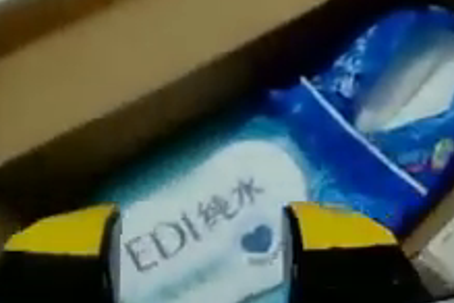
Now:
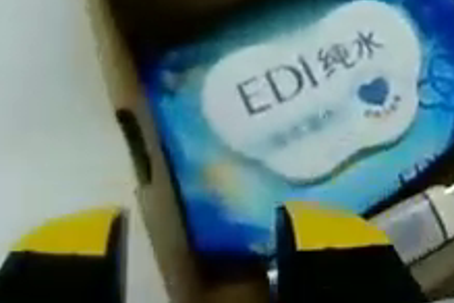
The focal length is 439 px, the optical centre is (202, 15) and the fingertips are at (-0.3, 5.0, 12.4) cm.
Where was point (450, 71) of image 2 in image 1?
[342, 201]
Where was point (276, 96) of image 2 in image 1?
[161, 253]
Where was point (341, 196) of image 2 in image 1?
out of view
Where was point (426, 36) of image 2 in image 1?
[314, 167]
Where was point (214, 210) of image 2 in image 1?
out of view
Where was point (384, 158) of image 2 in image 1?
[271, 302]
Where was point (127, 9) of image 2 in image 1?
[8, 188]
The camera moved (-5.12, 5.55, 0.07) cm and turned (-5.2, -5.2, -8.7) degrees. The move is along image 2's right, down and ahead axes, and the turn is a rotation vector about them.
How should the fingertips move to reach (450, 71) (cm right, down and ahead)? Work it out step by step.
In image 1: (342, 201)
Lens distortion: too large to triangulate
Depth ~ 19.3 cm
Right of the camera ~ 12.4 cm
Down from the camera ~ 2.8 cm
From the fingertips = (right, down, depth) - fingertips = (12.4, 2.8, 19.3) - (-0.3, 5.0, 12.4) = (12.7, -2.2, 6.9) cm
Between the fingers? no
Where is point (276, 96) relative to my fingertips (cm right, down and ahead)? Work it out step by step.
In image 1: (161, 253)
Lens distortion: too large to triangulate
Depth ~ 19.7 cm
Right of the camera = (x - centre x) * depth / focal length = (276 - 202) * 19.7 / 439 = 3.3 cm
Down from the camera = (y - centre y) * depth / focal length = (96 - 15) * 19.7 / 439 = 3.6 cm
From the fingertips = (right, down, depth) - fingertips = (3.3, 3.6, 19.7) - (-0.3, 5.0, 12.4) = (3.6, -1.4, 7.3) cm
Between the fingers? no
